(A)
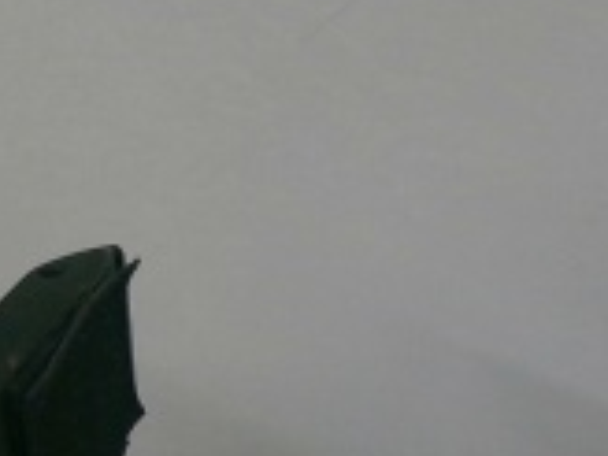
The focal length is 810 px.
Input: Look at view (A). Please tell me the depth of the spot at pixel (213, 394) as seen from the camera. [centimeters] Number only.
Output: 16.1
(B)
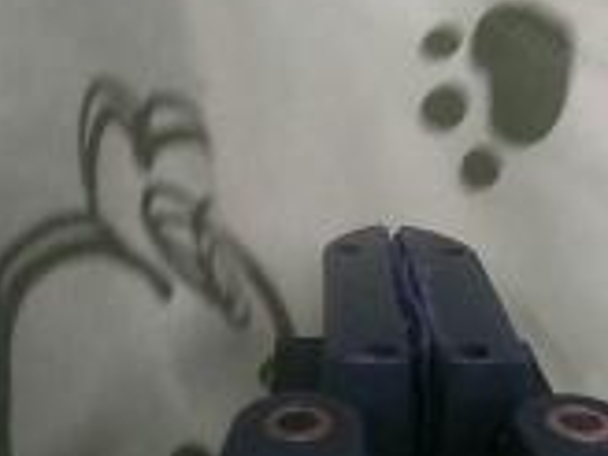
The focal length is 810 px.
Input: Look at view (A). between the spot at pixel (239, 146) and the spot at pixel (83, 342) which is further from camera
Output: spot at pixel (239, 146)
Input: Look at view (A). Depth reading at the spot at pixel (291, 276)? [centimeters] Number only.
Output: 18.5
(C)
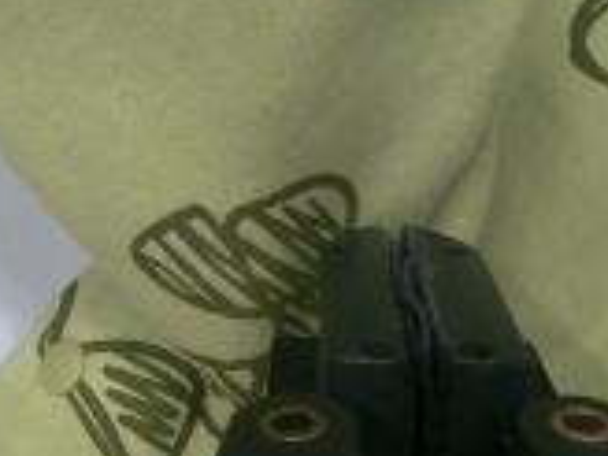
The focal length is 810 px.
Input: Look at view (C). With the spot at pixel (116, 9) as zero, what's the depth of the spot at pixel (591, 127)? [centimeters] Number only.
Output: 5.0
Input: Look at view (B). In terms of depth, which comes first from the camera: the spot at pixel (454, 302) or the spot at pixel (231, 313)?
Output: spot at pixel (454, 302)
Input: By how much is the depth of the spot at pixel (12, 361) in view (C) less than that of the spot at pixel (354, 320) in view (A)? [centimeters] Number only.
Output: 3.7
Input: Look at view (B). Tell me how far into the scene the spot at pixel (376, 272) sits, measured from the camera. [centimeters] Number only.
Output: 9.8
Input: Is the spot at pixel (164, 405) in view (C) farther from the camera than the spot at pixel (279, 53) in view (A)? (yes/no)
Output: No
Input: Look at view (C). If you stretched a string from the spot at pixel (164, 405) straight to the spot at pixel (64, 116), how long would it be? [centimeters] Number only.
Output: 5.4
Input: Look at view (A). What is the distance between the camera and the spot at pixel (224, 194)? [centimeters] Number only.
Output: 21.2
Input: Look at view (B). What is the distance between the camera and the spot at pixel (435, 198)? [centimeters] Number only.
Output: 13.3
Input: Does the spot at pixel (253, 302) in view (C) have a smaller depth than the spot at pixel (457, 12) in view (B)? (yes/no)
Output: Yes
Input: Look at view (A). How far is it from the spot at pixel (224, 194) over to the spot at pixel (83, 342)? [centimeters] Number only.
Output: 13.4
